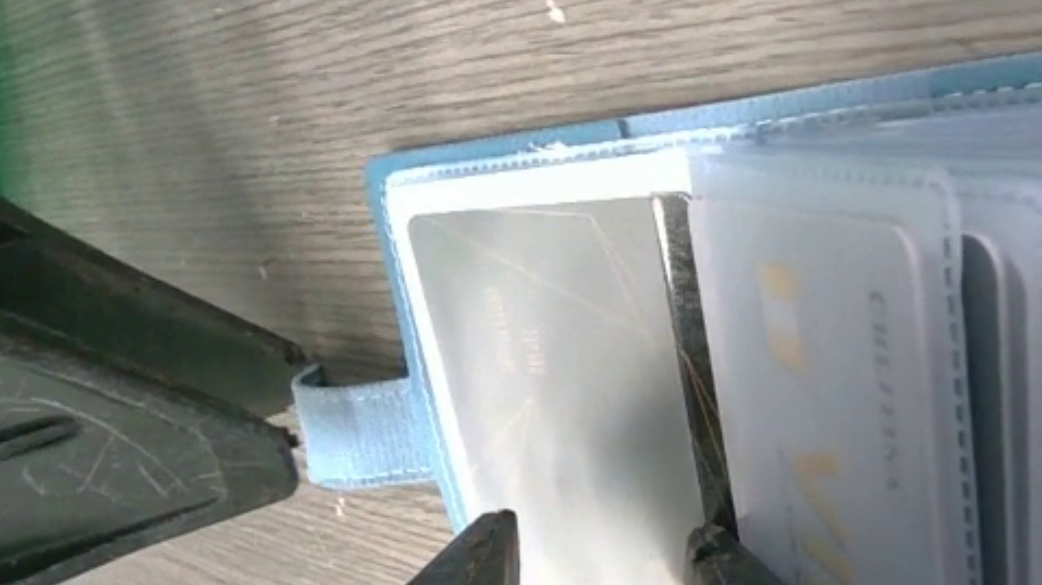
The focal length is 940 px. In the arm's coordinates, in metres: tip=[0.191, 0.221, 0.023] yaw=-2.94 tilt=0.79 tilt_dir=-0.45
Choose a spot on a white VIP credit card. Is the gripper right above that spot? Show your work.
White VIP credit card: pixel (829, 342)
Where the gripper would land: (631, 523)
Error right in the picture ≈ 0.039 m
Error up in the picture ≈ 0.044 m
Picture right, in the arm's axes = (cos(yaw), sin(yaw)) = (cos(-2.94), sin(-2.94)) = (-0.980, -0.200)
Picture up, in the arm's axes = (-sin(yaw), cos(yaw)) = (0.200, -0.980)
Move = error right × picture right + error up × picture up = 0.039 × (-0.980, -0.200) + 0.044 × (0.200, -0.980) = (-0.029, -0.051) m
Goal = tip + move = (0.191, 0.221) + (-0.029, -0.051) = (0.162, 0.170) m
Length of the move = √((-0.029)² + (-0.051)²) = 0.059 m
Lined up (within 0.02 m)? 0.059 ≥ 0.02, so no
